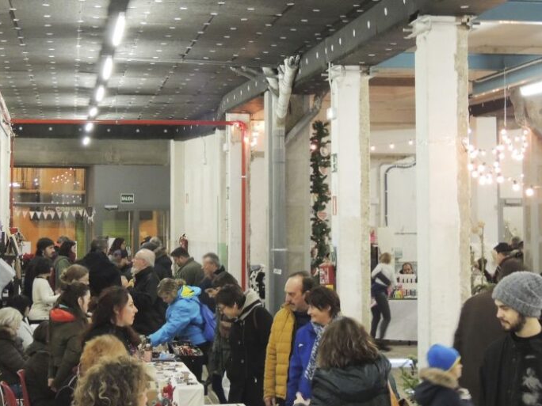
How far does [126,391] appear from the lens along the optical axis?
3.45 m

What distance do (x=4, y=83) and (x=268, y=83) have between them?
5098mm

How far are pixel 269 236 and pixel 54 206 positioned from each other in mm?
13043

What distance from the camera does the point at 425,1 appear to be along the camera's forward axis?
29.4 feet

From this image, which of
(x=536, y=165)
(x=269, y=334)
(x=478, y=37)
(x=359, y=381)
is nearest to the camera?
(x=359, y=381)

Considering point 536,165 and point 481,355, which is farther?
point 536,165

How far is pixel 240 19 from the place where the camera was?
12.0 m

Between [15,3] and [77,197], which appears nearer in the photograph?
[15,3]

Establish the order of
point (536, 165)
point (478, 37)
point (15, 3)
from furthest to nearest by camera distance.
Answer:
point (536, 165) > point (478, 37) > point (15, 3)

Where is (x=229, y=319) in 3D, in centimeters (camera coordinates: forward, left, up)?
(758, 31, -88)

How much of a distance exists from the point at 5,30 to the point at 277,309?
6.08m

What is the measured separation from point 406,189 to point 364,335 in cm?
1914

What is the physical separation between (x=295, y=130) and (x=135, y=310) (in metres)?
9.60

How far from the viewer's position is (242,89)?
17653 millimetres

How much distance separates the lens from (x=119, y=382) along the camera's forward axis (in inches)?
136

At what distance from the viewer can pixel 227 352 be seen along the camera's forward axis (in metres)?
7.84

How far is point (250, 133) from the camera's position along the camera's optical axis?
1972 cm

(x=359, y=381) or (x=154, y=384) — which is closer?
(x=359, y=381)

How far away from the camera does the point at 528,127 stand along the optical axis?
59.9 ft

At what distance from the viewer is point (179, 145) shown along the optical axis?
86.6ft

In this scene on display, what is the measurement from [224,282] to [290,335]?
2346 millimetres

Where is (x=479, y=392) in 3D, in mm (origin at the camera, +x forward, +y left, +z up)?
(4373, -905, -825)

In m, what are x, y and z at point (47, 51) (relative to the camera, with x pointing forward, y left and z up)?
(14.29, 3.17, 2.16)
